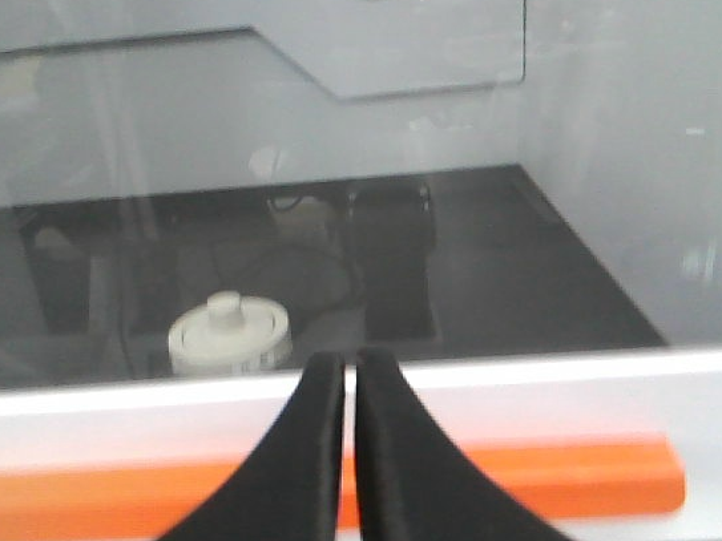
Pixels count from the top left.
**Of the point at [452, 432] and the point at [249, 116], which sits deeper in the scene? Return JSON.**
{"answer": "point at [249, 116]"}

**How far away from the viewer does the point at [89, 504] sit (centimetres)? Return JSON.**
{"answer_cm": 29.2}

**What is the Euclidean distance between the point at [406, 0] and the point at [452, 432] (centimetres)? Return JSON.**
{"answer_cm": 71.2}

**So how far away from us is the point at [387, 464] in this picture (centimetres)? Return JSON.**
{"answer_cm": 8.2}

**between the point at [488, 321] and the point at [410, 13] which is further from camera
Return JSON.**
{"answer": "point at [410, 13]"}

